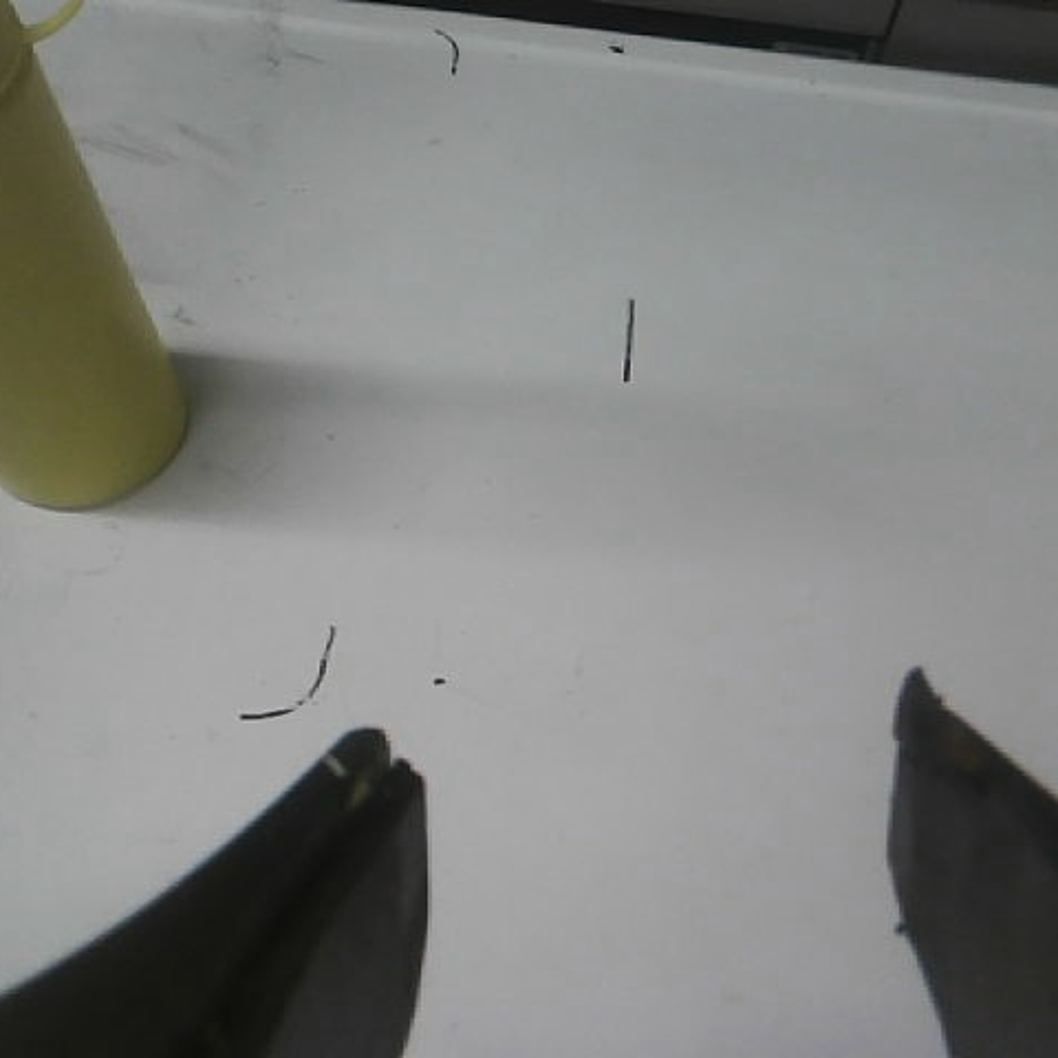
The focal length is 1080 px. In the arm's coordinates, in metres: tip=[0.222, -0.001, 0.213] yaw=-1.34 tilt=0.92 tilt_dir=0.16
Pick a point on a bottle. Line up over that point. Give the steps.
Bottle: pixel (56, 386)
Spot straight below the gripper: (596, 1029)
Offset right in the picture ≈ -0.149 m
Offset up in the picture ≈ 0.150 m
Picture right, in the arm's axes = (cos(yaw), sin(yaw)) = (cos(-1.34), sin(-1.34)) = (0.229, -0.973)
Picture up, in the arm's axes = (-sin(yaw), cos(yaw)) = (0.973, 0.229)
Move = offset right * picture right + offset up * picture up = -0.149 * (0.229, -0.973) + 0.150 * (0.973, 0.229) = (0.112, 0.179) m
Goal = tip + move = (0.222, -0.001) + (0.112, 0.179) = (0.334, 0.178) m
Distance to move = sqrt(0.112^2 + 0.179^2) = 0.211 m
Lined up to begin with (within 0.02 m)? 0.211 >= 0.02, so no
